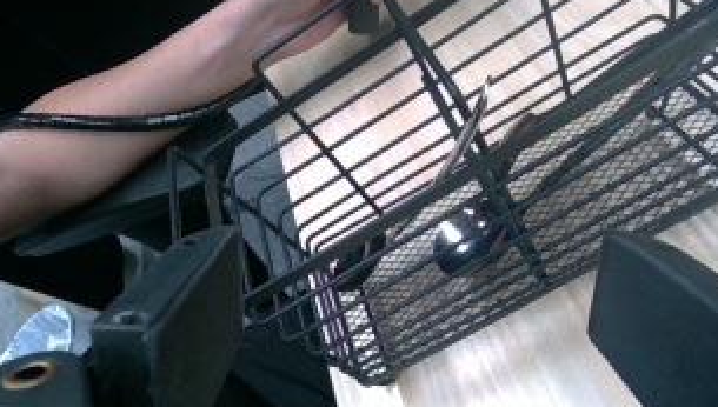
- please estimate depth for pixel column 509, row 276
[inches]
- approx. 9.4 inches
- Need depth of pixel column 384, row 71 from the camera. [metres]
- approx. 0.392 metres
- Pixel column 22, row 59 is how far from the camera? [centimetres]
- approx. 113.1 centimetres
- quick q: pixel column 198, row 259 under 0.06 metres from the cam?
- no
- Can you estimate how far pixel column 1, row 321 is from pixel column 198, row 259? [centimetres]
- approx. 191.9 centimetres
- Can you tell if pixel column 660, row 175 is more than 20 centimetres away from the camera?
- yes
